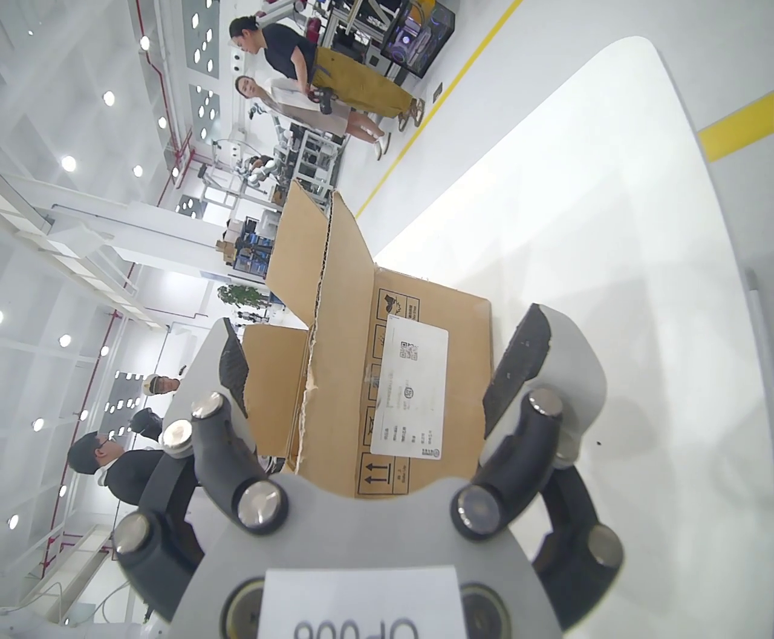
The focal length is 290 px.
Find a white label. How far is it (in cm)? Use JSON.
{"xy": [412, 378], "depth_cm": 27.5}
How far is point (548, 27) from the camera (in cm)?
121.3
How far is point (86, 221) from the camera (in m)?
4.158
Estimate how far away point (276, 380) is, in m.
0.520
